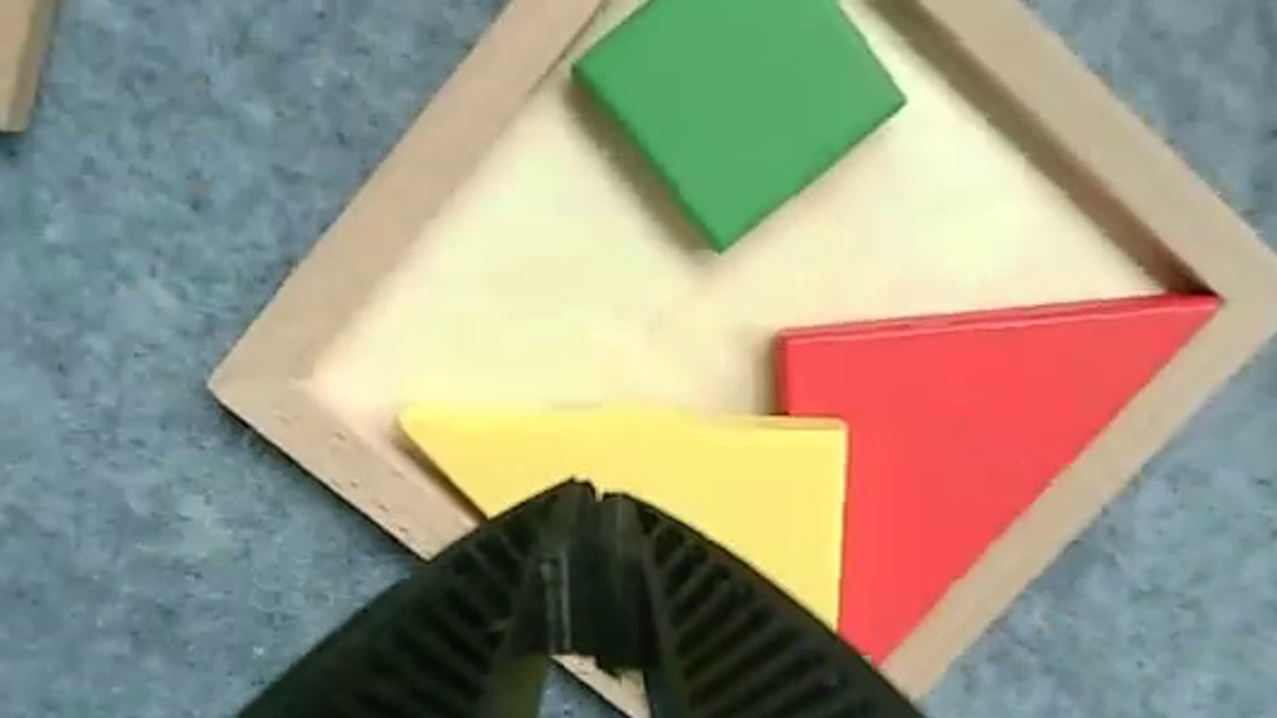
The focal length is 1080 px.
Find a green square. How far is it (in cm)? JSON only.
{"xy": [738, 78], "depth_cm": 15.5}
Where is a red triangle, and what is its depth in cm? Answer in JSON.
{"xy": [978, 419], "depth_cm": 16.8}
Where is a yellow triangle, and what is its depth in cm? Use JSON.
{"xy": [690, 474], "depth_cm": 16.2}
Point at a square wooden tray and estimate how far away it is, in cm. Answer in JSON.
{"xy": [354, 272], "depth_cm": 16.6}
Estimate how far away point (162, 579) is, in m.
0.176
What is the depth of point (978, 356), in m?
0.166
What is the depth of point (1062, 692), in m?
0.186
